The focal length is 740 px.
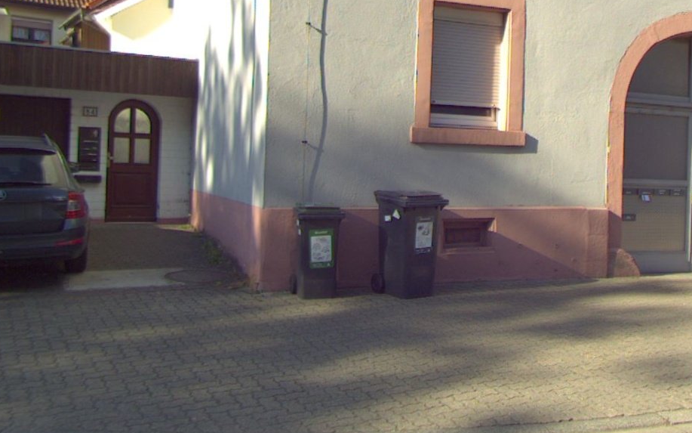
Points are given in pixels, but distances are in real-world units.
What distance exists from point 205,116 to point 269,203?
146 inches

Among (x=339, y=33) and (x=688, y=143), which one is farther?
(x=688, y=143)

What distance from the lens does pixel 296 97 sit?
7.92 m

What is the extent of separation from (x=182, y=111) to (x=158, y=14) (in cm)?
410

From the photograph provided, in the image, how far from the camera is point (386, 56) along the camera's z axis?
819 centimetres

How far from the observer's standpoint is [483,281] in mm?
8082

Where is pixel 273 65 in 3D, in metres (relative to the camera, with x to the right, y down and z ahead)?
(-0.75, -1.52, 7.83)

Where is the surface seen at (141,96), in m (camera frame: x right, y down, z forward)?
(-3.52, -2.01, 13.24)

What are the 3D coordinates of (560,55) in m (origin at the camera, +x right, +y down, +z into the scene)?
(2.64, -1.90, 8.86)

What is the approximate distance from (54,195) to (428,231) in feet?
12.5

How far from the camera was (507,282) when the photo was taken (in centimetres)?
799

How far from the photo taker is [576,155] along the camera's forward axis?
29.7ft

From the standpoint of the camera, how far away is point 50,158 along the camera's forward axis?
7815 mm

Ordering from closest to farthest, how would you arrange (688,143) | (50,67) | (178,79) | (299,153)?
(299,153)
(688,143)
(50,67)
(178,79)

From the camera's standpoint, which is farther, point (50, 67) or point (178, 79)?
point (178, 79)

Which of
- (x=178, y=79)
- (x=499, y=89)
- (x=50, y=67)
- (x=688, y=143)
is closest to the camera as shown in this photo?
(x=499, y=89)

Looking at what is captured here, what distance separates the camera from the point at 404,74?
8.32 metres

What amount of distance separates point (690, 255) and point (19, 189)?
8.39 m

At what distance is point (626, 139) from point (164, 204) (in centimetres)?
783

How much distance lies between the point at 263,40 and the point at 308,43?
48 centimetres

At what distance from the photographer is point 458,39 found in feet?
28.4

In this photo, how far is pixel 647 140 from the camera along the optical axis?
385 inches

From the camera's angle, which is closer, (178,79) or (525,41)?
(525,41)
